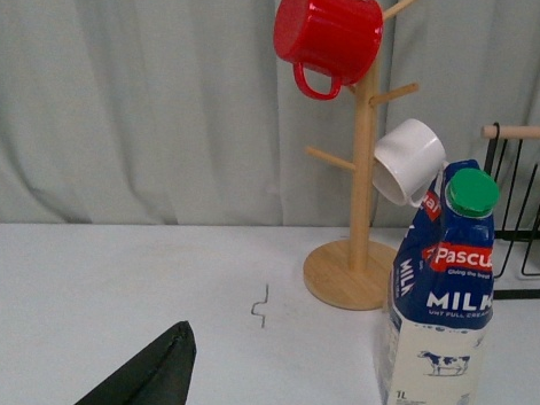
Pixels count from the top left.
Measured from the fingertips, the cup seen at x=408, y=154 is 15.2 inches away.
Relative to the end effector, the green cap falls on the right.
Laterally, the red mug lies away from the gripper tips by 0.5 inches left.
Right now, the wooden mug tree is 17.1 inches from the gripper tips.
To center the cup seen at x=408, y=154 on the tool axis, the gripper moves 2.8 inches right and 3.8 inches down.
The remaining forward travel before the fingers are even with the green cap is 7.0 inches.
